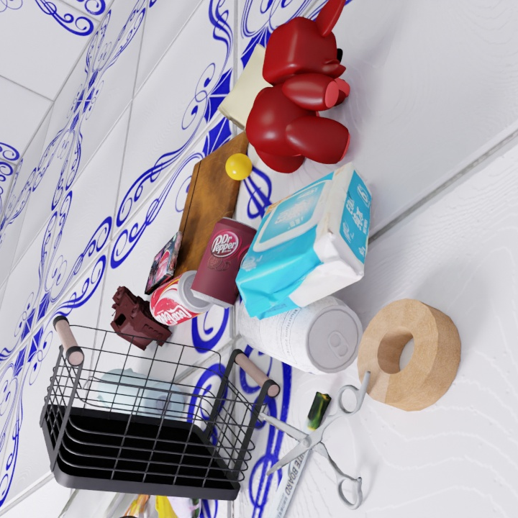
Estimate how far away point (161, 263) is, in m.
1.098
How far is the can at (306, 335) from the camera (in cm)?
68.3
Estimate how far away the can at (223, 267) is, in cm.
89.3
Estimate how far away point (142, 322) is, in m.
1.058
